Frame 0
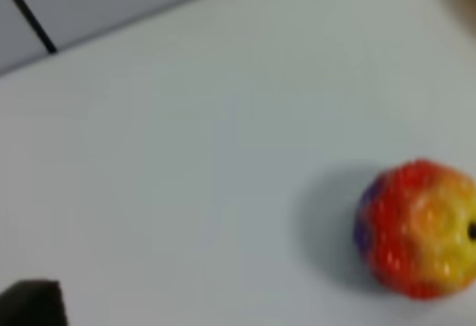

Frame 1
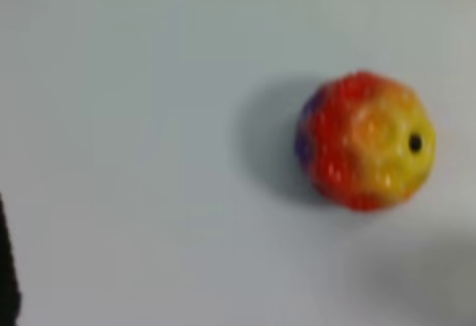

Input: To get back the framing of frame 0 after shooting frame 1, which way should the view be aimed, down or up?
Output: up
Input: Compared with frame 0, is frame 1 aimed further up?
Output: no
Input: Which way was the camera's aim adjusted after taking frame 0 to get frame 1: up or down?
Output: down
